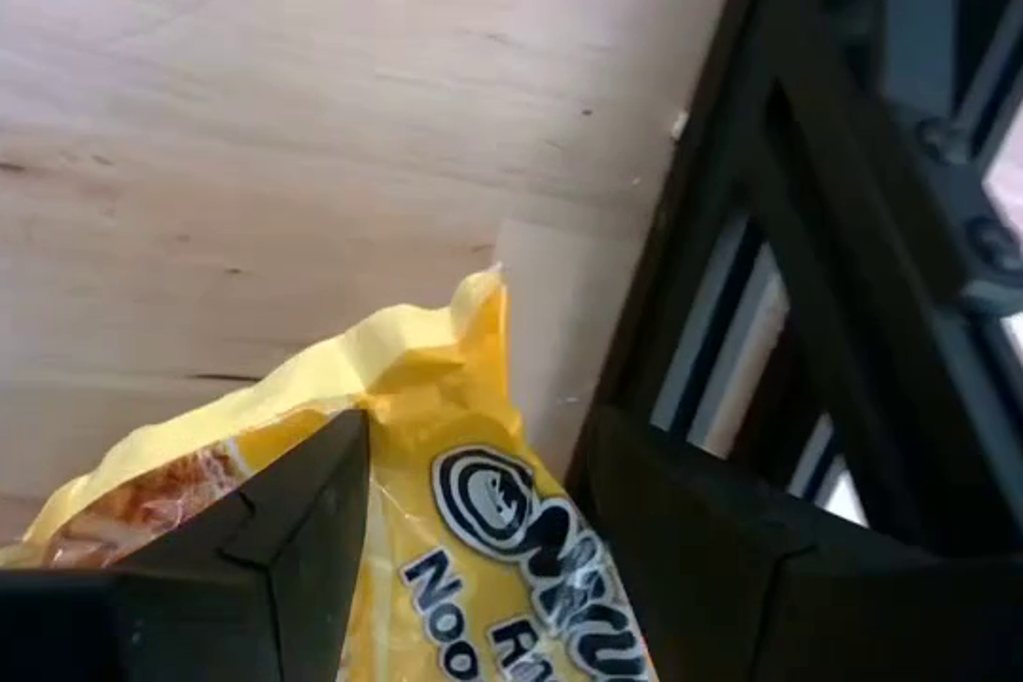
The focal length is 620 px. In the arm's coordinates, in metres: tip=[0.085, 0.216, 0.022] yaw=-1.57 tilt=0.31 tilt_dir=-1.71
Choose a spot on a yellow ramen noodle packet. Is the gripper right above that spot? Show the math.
Yellow ramen noodle packet: pixel (487, 603)
Spot straight below the gripper: (492, 446)
Offset right in the picture ≈ -0.007 m
Offset up in the picture ≈ -0.018 m
Picture right, in the arm's axes = (cos(yaw), sin(yaw)) = (cos(-1.57), sin(-1.57)) = (0.001, -1.000)
Picture up, in the arm's axes = (-sin(yaw), cos(yaw)) = (1.000, 0.001)
Move = offset right * picture right + offset up * picture up = -0.007 * (0.001, -1.000) + (-0.018) * (1.000, 0.001) = (-0.018, 0.007) m
New position = tip + move = (0.085, 0.216) + (-0.018, 0.007) = (0.067, 0.223) m
Length of the move = sqrt((-0.018)^2 + 0.007^2) = 0.019 m
Lined up (within 0.02 m)? 0.019 < 0.02, so yes
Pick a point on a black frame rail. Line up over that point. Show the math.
Black frame rail: pixel (862, 91)
Spot straight below the gripper: (492, 446)
Offset right in the picture ≈ 0.066 m
Offset up in the picture ≈ 0.059 m
Picture right, in the arm's axes = (cos(yaw), sin(yaw)) = (cos(-1.57), sin(-1.57)) = (0.001, -1.000)
Picture up, in the arm's axes = (-sin(yaw), cos(yaw)) = (1.000, 0.001)
Move = offset right * picture right + offset up * picture up = 0.066 * (0.001, -1.000) + 0.059 * (1.000, 0.001) = (0.059, -0.066) m
New position = tip + move = (0.085, 0.216) + (0.059, -0.066) = (0.144, 0.150) m
Length of the move = sqrt(0.059^2 + (-0.066)^2) = 0.089 m
Already lined up (within 0.02 m)? 0.089 >= 0.02, so no
